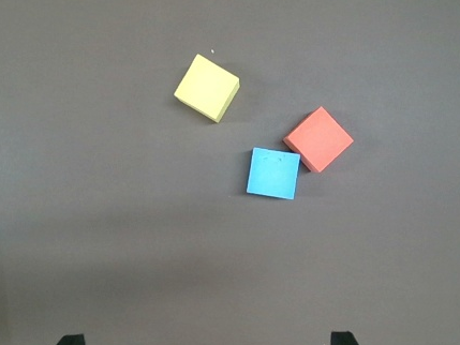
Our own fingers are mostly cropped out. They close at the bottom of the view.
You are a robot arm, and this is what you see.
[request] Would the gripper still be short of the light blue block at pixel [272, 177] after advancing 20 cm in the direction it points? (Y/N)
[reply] Y
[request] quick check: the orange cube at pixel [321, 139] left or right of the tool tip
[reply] right
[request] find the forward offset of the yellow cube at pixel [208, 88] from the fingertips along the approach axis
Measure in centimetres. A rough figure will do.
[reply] 38 cm
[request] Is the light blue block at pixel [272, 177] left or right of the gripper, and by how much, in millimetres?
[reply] right 61 mm
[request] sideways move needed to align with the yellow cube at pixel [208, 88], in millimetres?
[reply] left 21 mm
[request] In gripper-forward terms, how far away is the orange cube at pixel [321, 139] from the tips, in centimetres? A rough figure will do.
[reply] 37 cm
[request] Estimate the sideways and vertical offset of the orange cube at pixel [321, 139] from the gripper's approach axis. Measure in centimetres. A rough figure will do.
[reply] right 12 cm and up 8 cm
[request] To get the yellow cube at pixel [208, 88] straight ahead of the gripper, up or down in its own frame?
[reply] up
